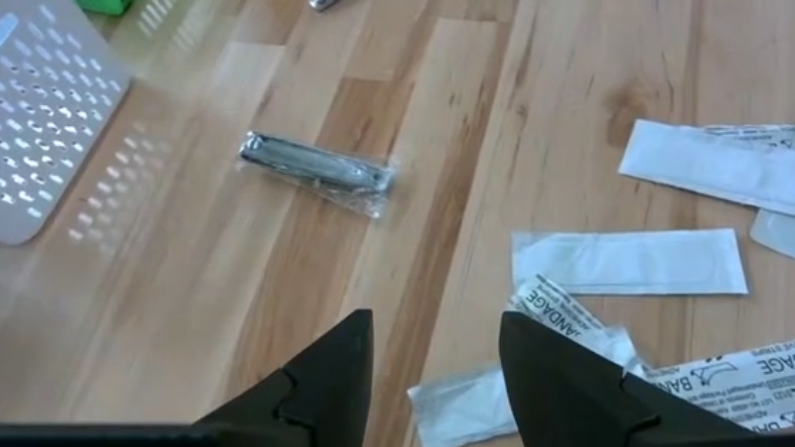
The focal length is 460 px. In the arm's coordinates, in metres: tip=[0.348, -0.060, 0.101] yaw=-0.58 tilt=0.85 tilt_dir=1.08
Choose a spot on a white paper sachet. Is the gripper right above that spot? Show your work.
White paper sachet: at (663, 261)
Spot straight below the gripper: (445, 408)
Gap right in the picture ≈ 0.094 m
Gap up in the picture ≈ 0.055 m
Picture right, in the arm's axes = (cos(yaw), sin(yaw)) = (cos(-0.58), sin(-0.58)) = (0.836, -0.548)
Picture up, in the arm's axes = (-sin(yaw), cos(yaw)) = (0.548, 0.836)
Move = gap right × picture right + gap up × picture up = 0.094 × (0.836, -0.548) + 0.055 × (0.548, 0.836) = (0.109, -0.006) m
New position = tip + move = (0.348, -0.060) + (0.109, -0.006) = (0.457, -0.066) m
Distance to move = √(0.109² + (-0.006)²) = 0.109 m
Lined up (within 0.02 m)? 0.109 ≥ 0.02, so no
